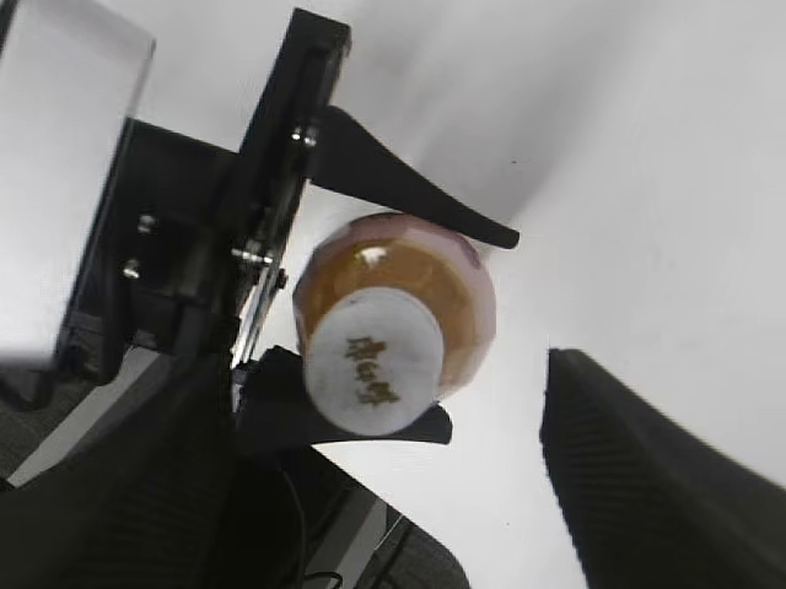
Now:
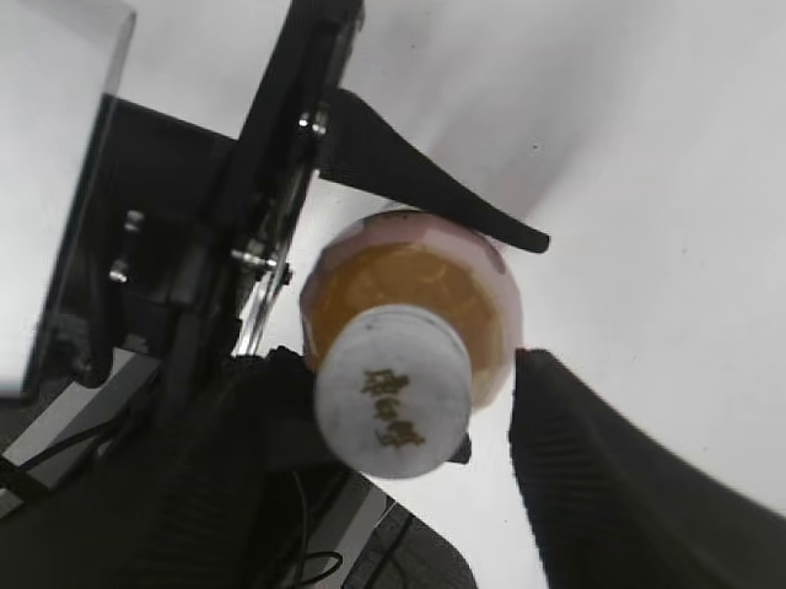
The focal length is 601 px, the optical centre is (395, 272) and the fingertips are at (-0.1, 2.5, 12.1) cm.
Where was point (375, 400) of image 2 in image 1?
[356, 364]
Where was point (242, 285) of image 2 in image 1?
[241, 285]
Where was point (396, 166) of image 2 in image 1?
[379, 173]
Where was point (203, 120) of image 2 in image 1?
[206, 137]
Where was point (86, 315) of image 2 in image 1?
[100, 313]
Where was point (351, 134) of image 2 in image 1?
[338, 144]
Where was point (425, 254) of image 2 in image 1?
[406, 248]
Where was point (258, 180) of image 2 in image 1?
[256, 190]
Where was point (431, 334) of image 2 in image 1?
[407, 308]
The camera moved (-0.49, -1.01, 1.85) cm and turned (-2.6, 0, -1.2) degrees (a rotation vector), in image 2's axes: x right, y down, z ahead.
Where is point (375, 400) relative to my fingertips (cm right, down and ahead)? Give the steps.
In image 1: (356, 364)
Lens distortion: small
Without the rotation = (356, 364) rotated by (2.6, 0, 1.2) degrees = (355, 335)
Shift in y = 335 - 400 = -65 px
Pixels from centre = 335 - 272 = 63 px
Depth = (focal length * move down - pixels from centre * move ahead) / shift = (601 * (-1.01) - 63 * 1.85) / (-65) = (-607.01 - 116.55) / (-65) = -723.56 / (-65) = 11.1 cm
Right of the camera = (x - centre x) * depth / focal length = (375 - 395) * 11.1 / 601 = -0.4 cm
Down from the camera = (y - centre y) * depth / focal length = (400 - 272) * 11.1 / 601 = 2.4 cm
Offset = (right, down, depth) - fingertips = (-0.4, 2.4, 11.1) - (-0.1, 2.5, 12.1) = (-0.3, -0.1, -1.0) cm
Would closing now pinch that exact spot? yes
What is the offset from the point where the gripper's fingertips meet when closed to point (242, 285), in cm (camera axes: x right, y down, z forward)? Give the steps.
In image 1: (241, 285)
Lens distortion: small
Without the rotation = (241, 285) rotated by (2.6, 0, 1.2) degrees = (241, 254)
Shift in y = 254 - 285 = -31 px
Pixels from centre = 254 - 272 = -18 px
Depth = (focal length * move down - pixels from centre * move ahead) / shift = (601 * (-1.01) - (-18) * 1.85) / (-31) = (-607.01 - (-33.3)) / (-31) = -573.71 / (-31) = 18.5 cm
Right of the camera = (x - centre x) * depth / focal length = (242 - 395) * 18.5 / 601 = -4.7 cm
Down from the camera = (y - centre y) * depth / focal length = (285 - 272) * 18.5 / 601 = 0.4 cm
Offset = (right, down, depth) - fingertips = (-4.7, 0.4, 18.5) - (-0.1, 2.5, 12.1) = (-4.6, -2.1, 6.4) cm
Would closing now pinch that exact spot? no
